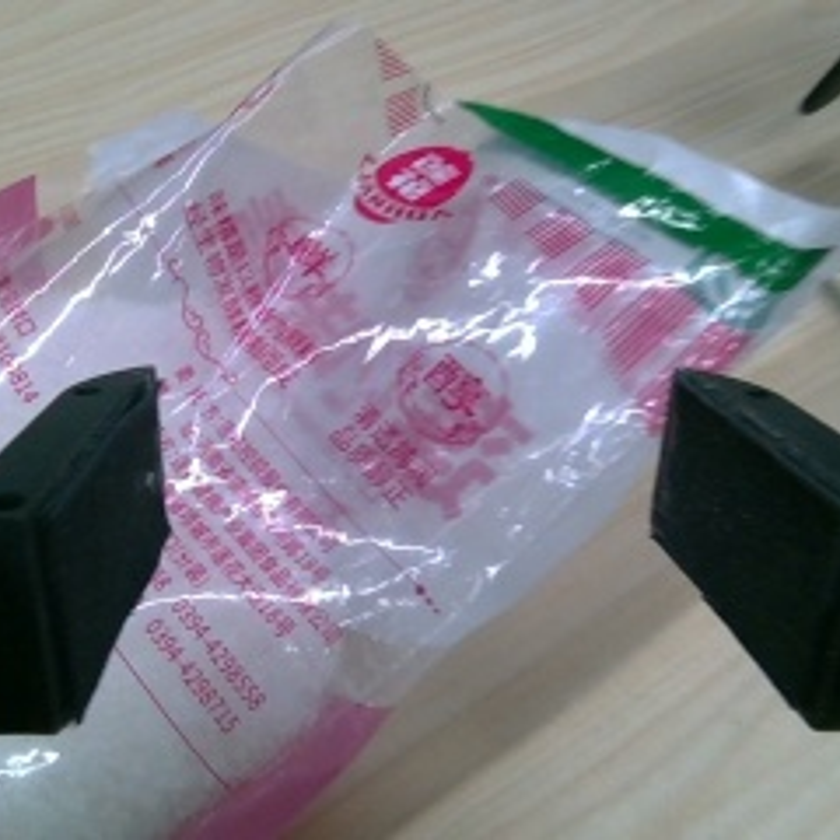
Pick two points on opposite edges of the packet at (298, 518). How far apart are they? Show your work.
Real size ≈ 10.5 cm
Opposite edges: (136, 172), (387, 708)
Size in the image = √((387 − 136)² + (708 − 172)²) = 592 px
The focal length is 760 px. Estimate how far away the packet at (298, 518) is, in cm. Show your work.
Depth = focal length × real size ÷ size in the image = 760 × 10.5 ÷ 592 = 13.5 cm
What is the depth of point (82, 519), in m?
0.072
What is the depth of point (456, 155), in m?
0.167
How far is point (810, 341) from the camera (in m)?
0.206
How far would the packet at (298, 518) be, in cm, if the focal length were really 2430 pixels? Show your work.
Depth = focal length × real size ÷ size in the image = 2430 × 10.5 ÷ 592 = 43.1 cm
